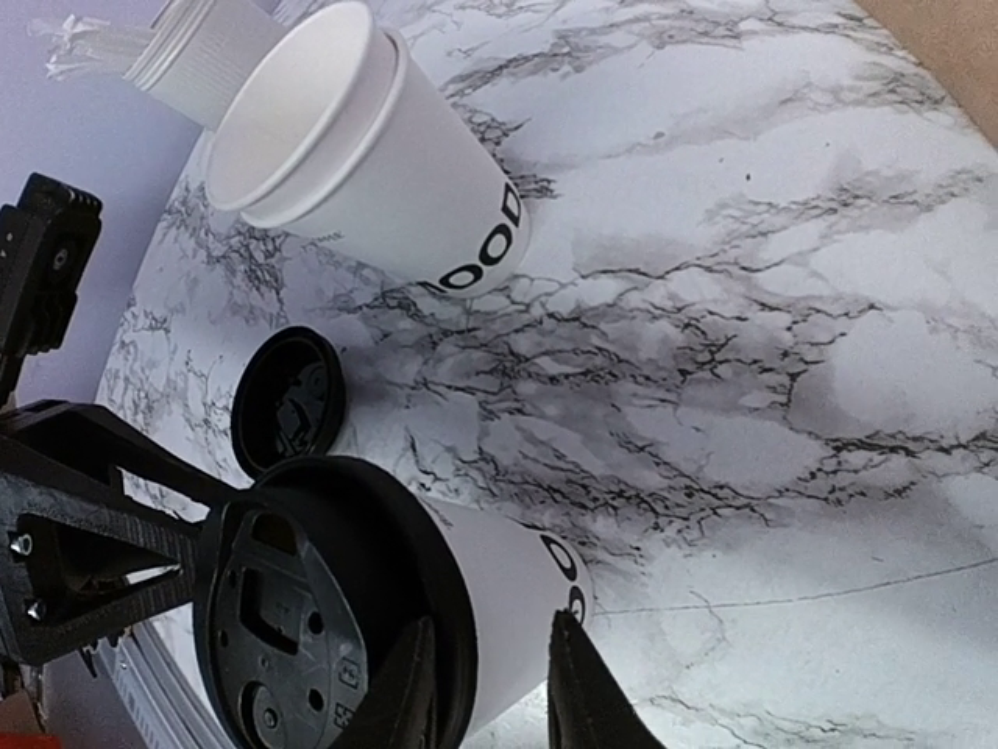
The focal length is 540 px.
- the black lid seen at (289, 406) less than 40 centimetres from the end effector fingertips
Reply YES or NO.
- YES.
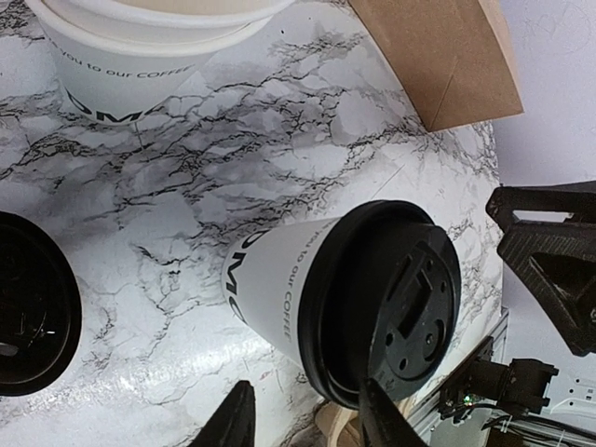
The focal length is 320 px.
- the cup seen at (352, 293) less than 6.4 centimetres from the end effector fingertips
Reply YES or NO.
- YES.
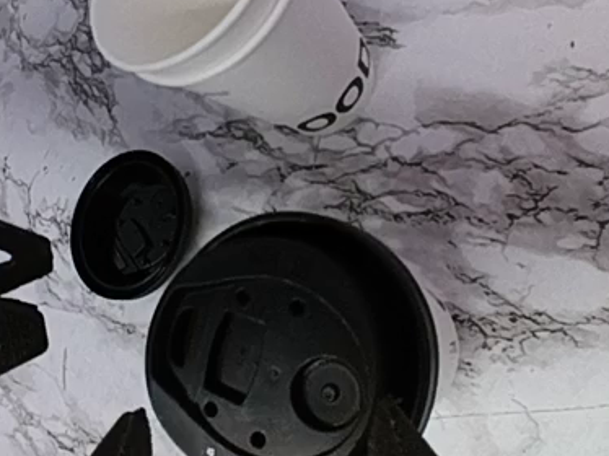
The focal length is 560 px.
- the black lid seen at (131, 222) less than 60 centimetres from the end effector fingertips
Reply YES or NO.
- YES.
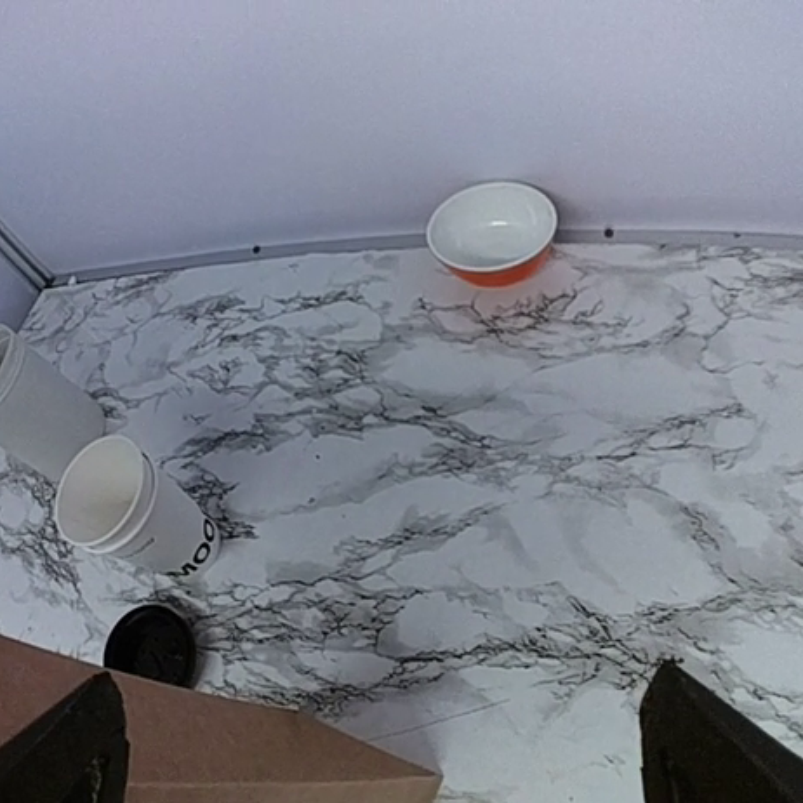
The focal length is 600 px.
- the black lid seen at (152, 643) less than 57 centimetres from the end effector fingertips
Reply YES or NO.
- YES.
